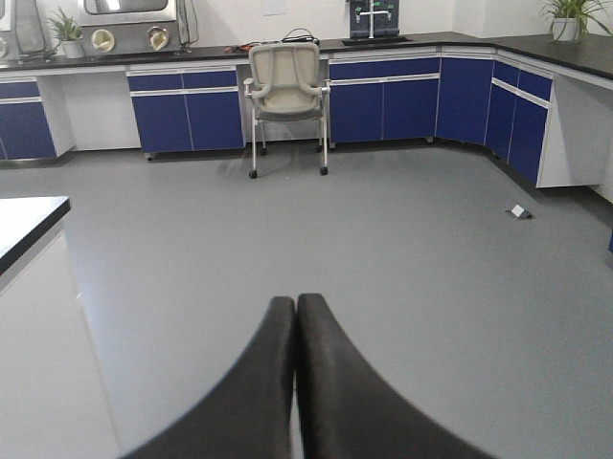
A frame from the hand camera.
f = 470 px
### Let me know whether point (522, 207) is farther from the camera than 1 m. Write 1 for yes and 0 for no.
1

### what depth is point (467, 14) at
about 3.48 m

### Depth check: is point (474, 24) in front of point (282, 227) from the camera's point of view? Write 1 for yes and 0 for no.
0

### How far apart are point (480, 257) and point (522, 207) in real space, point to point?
about 0.58 m

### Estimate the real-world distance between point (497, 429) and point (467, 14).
about 3.09 m

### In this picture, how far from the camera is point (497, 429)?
about 1.26 m

